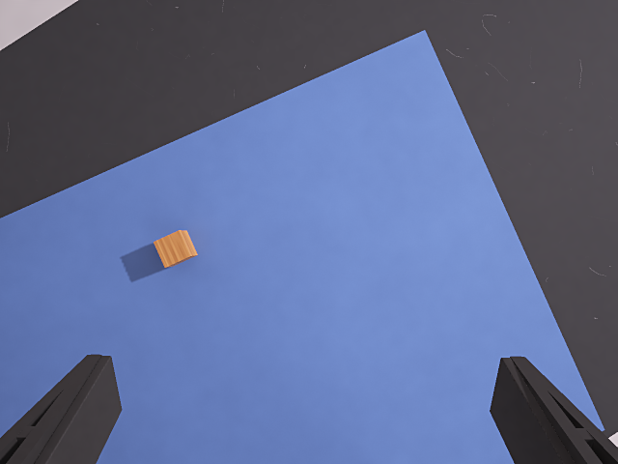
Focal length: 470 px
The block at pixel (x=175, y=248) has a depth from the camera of 362 millimetres.
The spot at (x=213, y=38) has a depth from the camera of 388 millimetres.
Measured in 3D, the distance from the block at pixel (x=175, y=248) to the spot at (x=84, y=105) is 146 millimetres.
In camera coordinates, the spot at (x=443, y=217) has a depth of 382 millimetres.
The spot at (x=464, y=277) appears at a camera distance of 381 millimetres.
